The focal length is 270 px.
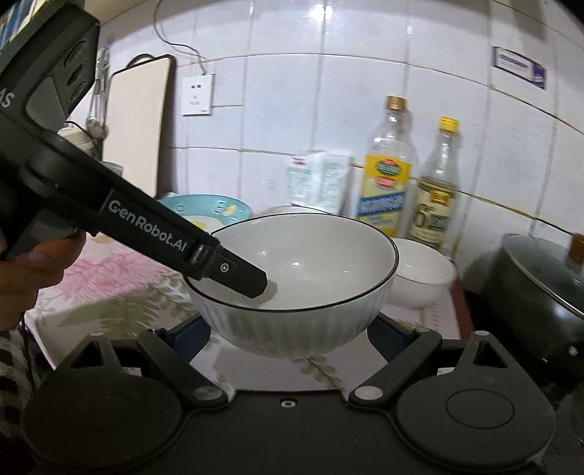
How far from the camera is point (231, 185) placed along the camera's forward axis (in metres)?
0.549

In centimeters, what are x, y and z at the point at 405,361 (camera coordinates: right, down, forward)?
(3.4, 3.1, 6.8)

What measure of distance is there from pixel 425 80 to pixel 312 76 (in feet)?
0.643

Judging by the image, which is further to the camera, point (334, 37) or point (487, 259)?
point (487, 259)

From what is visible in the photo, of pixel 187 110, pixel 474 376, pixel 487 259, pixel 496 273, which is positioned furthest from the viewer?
pixel 187 110

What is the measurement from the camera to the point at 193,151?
551 millimetres

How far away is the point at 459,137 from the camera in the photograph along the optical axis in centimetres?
35.2

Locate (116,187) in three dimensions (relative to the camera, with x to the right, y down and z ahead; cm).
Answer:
(-6.1, -2.3, 8.1)

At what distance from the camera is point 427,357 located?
69mm

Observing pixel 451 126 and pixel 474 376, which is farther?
pixel 451 126

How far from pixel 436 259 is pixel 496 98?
0.307 metres

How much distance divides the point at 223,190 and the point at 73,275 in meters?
0.360

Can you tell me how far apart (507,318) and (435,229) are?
7.12 inches

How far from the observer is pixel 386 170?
0.369 m

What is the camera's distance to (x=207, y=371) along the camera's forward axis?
0.575ft

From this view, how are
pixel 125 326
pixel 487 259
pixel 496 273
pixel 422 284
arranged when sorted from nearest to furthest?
1. pixel 125 326
2. pixel 422 284
3. pixel 496 273
4. pixel 487 259

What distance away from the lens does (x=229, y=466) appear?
0.036 m

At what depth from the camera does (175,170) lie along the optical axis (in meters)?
0.588

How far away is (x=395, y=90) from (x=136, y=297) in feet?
1.547

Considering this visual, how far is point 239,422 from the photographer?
0.158 ft

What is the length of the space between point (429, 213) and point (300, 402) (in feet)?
1.265

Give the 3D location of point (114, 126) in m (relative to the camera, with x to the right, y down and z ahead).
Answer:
(-0.471, -0.341, 0.569)

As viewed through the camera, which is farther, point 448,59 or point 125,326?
point 448,59
